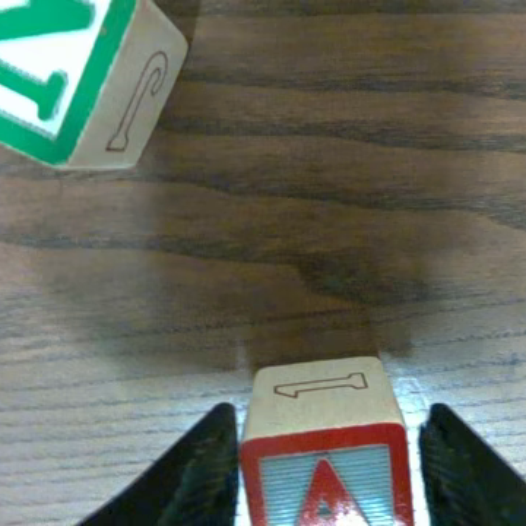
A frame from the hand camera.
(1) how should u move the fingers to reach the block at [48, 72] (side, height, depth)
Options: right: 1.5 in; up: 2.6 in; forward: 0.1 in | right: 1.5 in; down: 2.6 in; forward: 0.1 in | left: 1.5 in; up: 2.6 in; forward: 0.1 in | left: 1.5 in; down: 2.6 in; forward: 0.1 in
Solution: left: 1.5 in; up: 2.6 in; forward: 0.1 in
